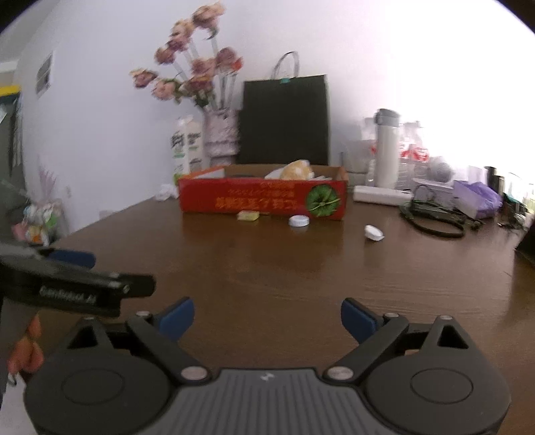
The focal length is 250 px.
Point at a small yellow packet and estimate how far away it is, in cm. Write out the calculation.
Pixel: (248, 215)
Endpoints: (237, 215), (259, 216)
Size in pixels = sqrt((259 - 237)^2 + (216 - 215)^2) = 22 px
Actual size: about 4.0 cm
Distance = focal length * actual size / size in pixels = 250 * 4.0 / 22 = 45.5 cm
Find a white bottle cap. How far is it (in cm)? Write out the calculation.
Pixel: (299, 221)
Endpoints: (288, 220), (309, 222)
Size in pixels = sqrt((309 - 288)^2 + (222 - 220)^2) = 21 px
Actual size: about 3.4 cm
Distance = focal length * actual size / size in pixels = 250 * 3.4 / 21 = 40.5 cm
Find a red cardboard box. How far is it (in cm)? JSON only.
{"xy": [262, 198], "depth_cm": 44.1}
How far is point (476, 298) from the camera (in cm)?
19.9
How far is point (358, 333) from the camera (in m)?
0.106
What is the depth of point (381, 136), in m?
0.540
